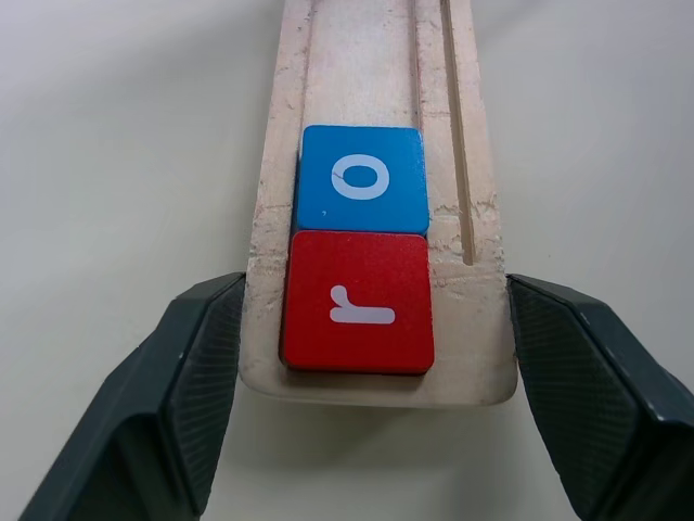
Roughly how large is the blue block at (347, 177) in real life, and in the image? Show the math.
Real size ≈ 3.1 cm
Endpoints: (300, 176), (426, 181)
Apparent size = √((426 − 300)² + (181 − 176)²) = 126 px
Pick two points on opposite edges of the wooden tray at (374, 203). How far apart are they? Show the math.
Real size ≈ 6.2 cm
Endpoints: (257, 203), (496, 203)
Apparent size = 496 − 257 = 239 px
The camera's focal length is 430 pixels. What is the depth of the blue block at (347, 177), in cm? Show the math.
Distance = focal length × real size / apparent size = 430 × 3.1 / 126 = 10.6 cm
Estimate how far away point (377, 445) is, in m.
0.103
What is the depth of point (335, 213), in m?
0.100
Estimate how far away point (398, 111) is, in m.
0.128
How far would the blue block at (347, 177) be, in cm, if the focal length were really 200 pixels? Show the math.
Distance = focal length × real size / apparent size = 200 × 3.1 / 126 = 4.9 cm
